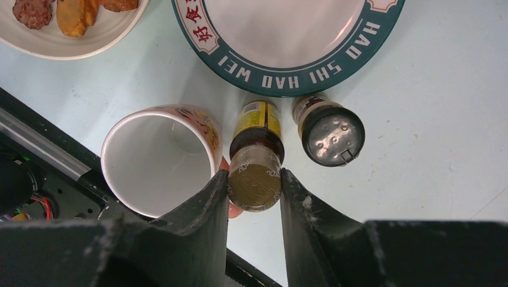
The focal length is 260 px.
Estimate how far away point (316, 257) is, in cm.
6.6
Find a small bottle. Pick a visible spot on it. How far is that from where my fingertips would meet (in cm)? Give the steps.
Where the fingertips would meet: at (255, 174), depth ≈ 14.9 cm
Small bottle: at (330, 125), depth ≈ 16.3 cm
Forward = object depth - fingertip depth = 16.3 - 14.9 = 1.4 cm
Right of the fingertips ≈ 4.8 cm
Down from the fingertips ≈ -2.9 cm
Distance = √(forward² + right² + down²) = √(1.4² + 4.8² + (-2.9)²) = 5.8 cm
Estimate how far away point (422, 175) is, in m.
0.281
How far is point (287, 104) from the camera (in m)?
0.265
